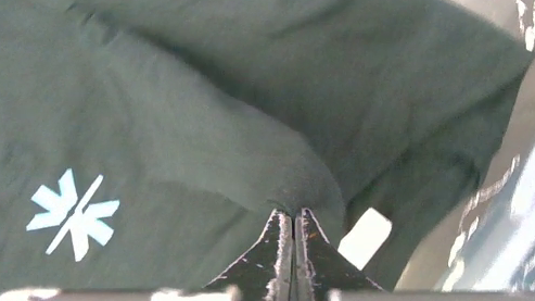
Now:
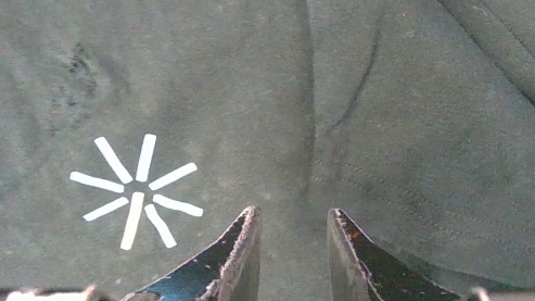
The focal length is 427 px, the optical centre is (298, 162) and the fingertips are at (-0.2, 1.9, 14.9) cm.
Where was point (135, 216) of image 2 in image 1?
[77, 233]
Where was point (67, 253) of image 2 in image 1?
[50, 278]
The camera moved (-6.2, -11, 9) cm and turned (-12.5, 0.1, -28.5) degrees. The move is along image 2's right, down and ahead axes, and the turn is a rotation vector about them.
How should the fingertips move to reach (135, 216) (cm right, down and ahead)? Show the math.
Match in image 1: (77, 233)
Lens distortion: small
Corrected for the turn = (77, 233) rotated by (12.5, -0.1, 28.5) degrees = (88, 27)
Parallax in y = 27 − 216 = -189 px
Pixels from centre = 27 − 162 = -135 px
Depth = (focal length × move down − pixels from centre × move ahead) ÷ parallax = (427 × (-11) − (-135) × 9) ÷ (-189) = (-4697 − (-1215)) ÷ (-189) = -3482 ÷ (-189) = 18.4 cm
Right of the camera = (x − centre x) × depth ÷ focal length = (135 − 298) × 18.4 ÷ 427 = -7.0 cm
Down from the camera = (y − centre y) × depth ÷ focal length = (216 − 162) × 18.4 ÷ 427 = 2.3 cm
Offset = (right, down, depth) − fingertips = (-7.0, 2.3, 18.4) − (-0.2, 1.9, 14.9) = (-6.8, 0.4, 3.5) cm
Is that point where the fingertips would close? no
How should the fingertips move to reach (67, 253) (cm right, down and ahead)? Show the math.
Match in image 1: (50, 278)
Lens distortion: small
Corrected for the turn = (50, 278) rotated by (12.5, -0.1, 28.5) degrees = (47, 55)
Parallax in y = 55 − 253 = -198 px
Pixels from centre = 55 − 162 = -107 px
Depth = (focal length × move down − pixels from centre × move ahead) ÷ parallax = (427 × (-11) − (-107) × 9) ÷ (-198) = (-4697 − (-963)) ÷ (-198) = -3734 ÷ (-198) = 18.9 cm
Right of the camera = (x − centre x) × depth ÷ focal length = (67 − 298) × 18.9 ÷ 427 = -10.2 cm
Down from the camera = (y − centre y) × depth ÷ focal length = (253 − 162) × 18.9 ÷ 427 = 4.0 cm
Offset = (right, down, depth) − fingertips = (-10.2, 4.0, 18.9) − (-0.2, 1.9, 14.9) = (-10.0, 2.1, 4.0) cm
Is that point where the fingertips would close? no
